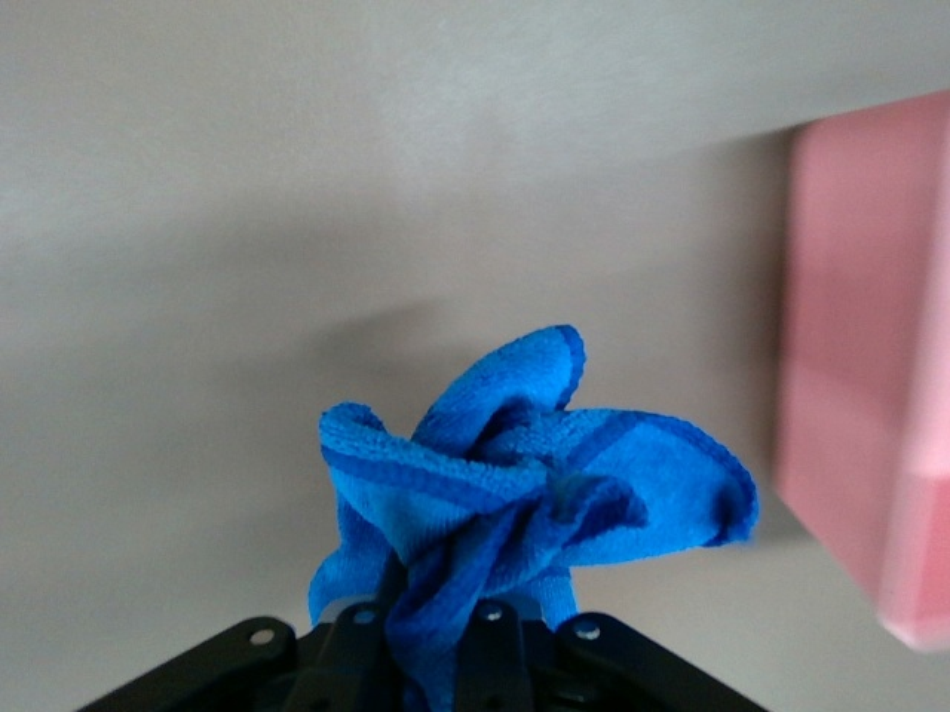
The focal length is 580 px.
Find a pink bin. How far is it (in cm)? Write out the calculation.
Pixel: (875, 371)
Opposite edges: (863, 110), (863, 588)
Span in the image = 588 - 110 = 478 px
Real span ≈ 21.6 cm
Distance from the camera = focal length · real span / span in the image = 580 · 21.6 / 478 = 26.2 cm
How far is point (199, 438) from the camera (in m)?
0.284
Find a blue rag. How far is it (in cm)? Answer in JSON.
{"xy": [520, 460], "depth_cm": 12.5}
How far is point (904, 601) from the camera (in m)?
0.266
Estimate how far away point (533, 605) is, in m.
0.130
